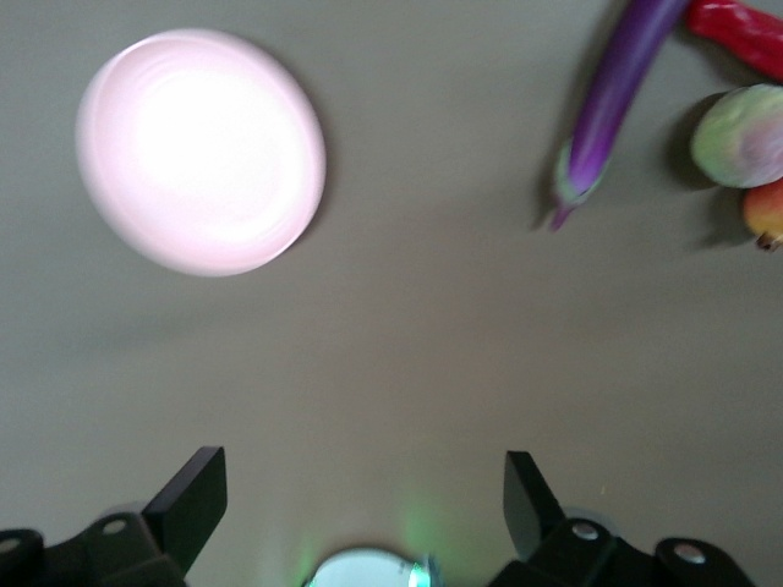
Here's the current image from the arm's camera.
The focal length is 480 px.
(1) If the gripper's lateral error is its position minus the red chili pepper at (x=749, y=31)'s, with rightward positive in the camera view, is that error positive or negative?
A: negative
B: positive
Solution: A: negative
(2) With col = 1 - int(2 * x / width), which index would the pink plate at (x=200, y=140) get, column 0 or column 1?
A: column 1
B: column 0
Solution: A: column 1
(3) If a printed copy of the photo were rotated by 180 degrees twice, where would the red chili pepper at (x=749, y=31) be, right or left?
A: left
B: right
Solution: B: right
